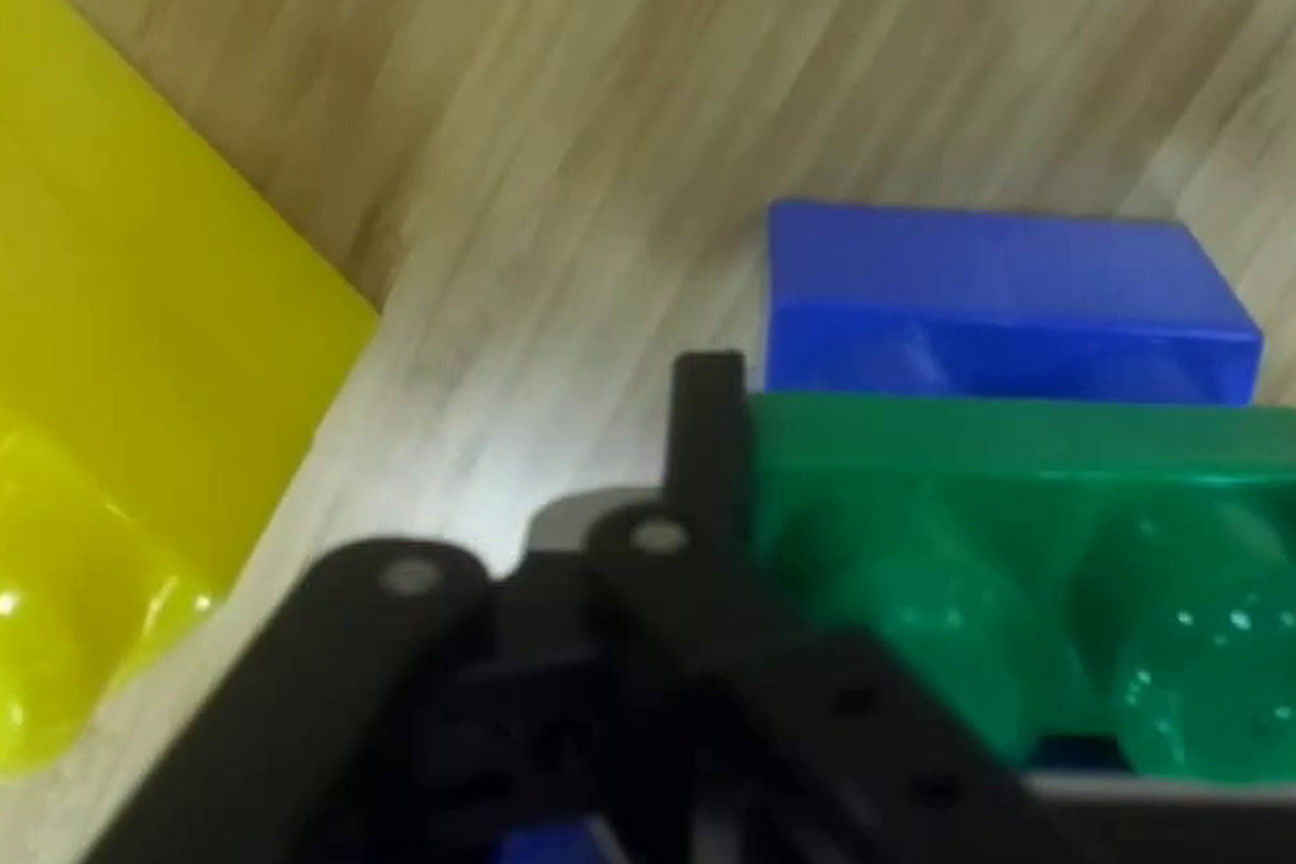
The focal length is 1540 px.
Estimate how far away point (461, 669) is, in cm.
10.9
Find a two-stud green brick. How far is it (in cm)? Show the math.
Position in the image: (1084, 553)
Edges: (1063, 735), (1075, 405)
Size in the image = √((1075 - 1063)² + (735 - 405)²) = 330 px
Physical size ≈ 3.3 cm
Depth = focal length · physical size / size in the image = 1540 · 3.3 / 330 = 15.4 cm
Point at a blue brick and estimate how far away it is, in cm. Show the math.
Position in the image: (935, 301)
Edges: (770, 294), (1247, 313)
Size in the image = √((1247 - 770)² + (313 - 294)²) = 477 px
Physical size ≈ 6.2 cm
Depth = focal length · physical size / size in the image = 1540 · 6.2 / 477 = 20.0 cm
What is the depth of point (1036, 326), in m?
0.190
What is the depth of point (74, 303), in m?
0.174
